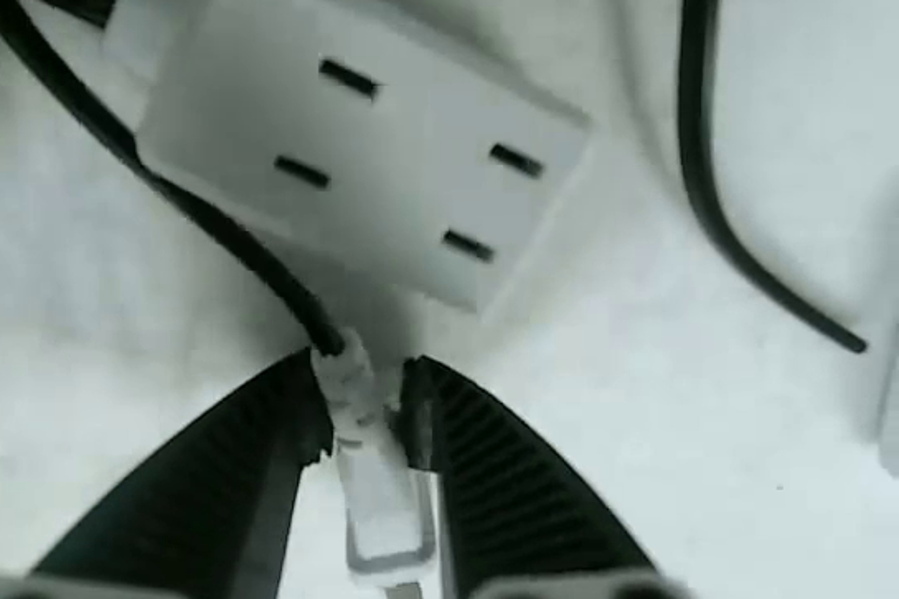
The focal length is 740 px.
[INFO] nearest pick (the white plug @ (380, 494), the white outlet block @ (363, 155)): The white outlet block
[INFO] est. length of the white outlet block @ (363, 155): 5.4 cm
[INFO] the white outlet block @ (363, 155) aperture needed: 3.2 cm
